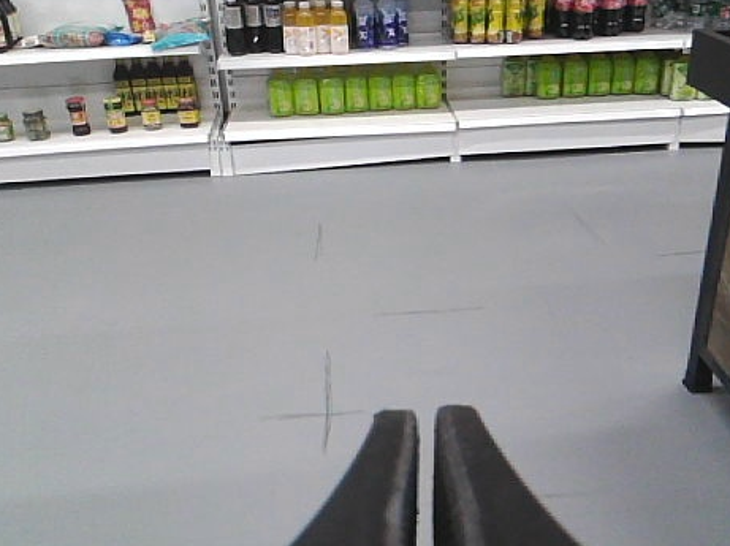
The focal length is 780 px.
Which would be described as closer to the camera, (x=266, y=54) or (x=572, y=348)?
(x=572, y=348)

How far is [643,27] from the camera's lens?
3146 millimetres

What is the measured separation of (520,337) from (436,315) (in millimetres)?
238

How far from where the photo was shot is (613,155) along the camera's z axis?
3093mm

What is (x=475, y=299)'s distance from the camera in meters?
2.12

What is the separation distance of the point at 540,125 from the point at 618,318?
4.241 feet

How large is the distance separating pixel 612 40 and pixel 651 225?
0.92 metres

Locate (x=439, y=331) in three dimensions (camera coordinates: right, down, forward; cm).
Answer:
(18.8, 14.9, 198.1)

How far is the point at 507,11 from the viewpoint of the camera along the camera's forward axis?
301.1cm

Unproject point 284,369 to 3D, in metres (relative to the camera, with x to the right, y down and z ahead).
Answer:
(-0.190, 0.228, 1.870)

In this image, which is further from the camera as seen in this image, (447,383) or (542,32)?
(542,32)

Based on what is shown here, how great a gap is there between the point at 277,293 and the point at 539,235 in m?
0.86

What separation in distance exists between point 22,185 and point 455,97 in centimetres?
175.9

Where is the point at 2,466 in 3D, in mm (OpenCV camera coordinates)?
(-717, 385, 1628)

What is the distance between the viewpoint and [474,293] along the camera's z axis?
2.16 metres

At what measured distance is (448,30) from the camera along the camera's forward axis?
10.555ft

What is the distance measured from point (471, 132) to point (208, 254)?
118.8 centimetres

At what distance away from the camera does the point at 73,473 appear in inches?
62.51

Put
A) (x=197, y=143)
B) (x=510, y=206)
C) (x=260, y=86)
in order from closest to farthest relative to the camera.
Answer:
(x=510, y=206), (x=197, y=143), (x=260, y=86)

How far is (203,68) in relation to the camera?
3.27 meters

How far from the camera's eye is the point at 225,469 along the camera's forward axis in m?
1.57

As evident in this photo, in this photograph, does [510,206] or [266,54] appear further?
[266,54]

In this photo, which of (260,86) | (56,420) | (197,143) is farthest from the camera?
(260,86)
